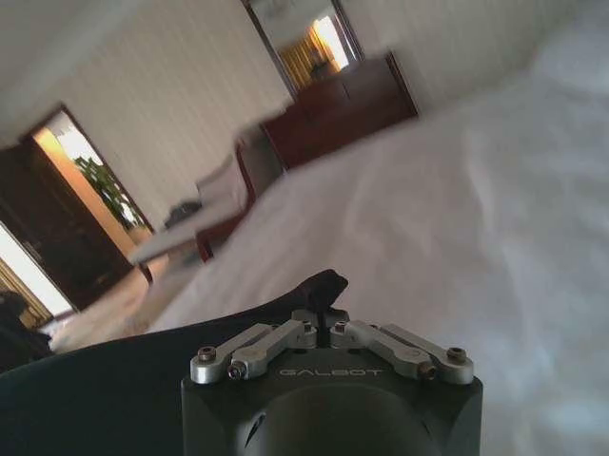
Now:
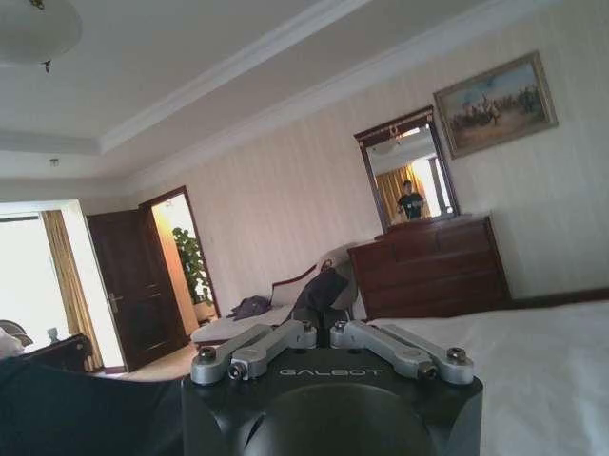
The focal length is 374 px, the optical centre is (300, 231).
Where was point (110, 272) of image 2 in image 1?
[16, 221]
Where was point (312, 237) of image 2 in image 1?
[223, 125]
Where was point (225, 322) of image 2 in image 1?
[162, 236]
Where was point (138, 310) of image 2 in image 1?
[66, 252]
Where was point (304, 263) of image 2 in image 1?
[223, 155]
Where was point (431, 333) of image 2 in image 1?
[338, 165]
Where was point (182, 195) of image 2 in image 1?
[63, 115]
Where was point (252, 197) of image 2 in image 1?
[145, 97]
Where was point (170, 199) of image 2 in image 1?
[51, 122]
